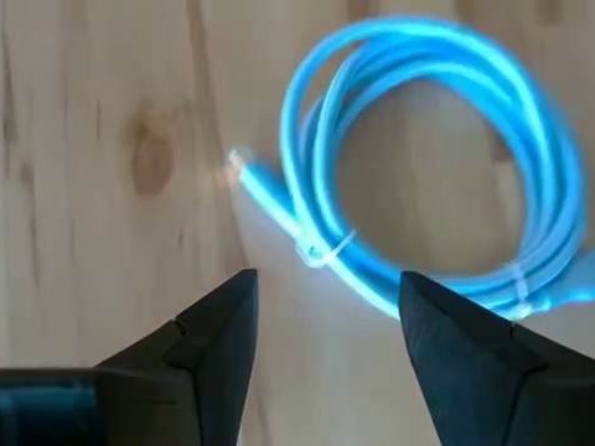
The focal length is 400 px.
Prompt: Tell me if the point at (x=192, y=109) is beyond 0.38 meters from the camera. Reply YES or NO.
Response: NO.

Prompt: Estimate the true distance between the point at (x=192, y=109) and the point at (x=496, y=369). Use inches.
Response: I'd say 6 inches.

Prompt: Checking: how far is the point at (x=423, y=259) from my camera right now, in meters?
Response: 0.18 meters, roughly.

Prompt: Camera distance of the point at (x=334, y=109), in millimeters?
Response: Close to 159 millimeters.

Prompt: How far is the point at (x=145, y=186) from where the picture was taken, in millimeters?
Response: Maybe 167 millimeters.

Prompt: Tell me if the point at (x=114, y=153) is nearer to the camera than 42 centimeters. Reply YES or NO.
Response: YES.

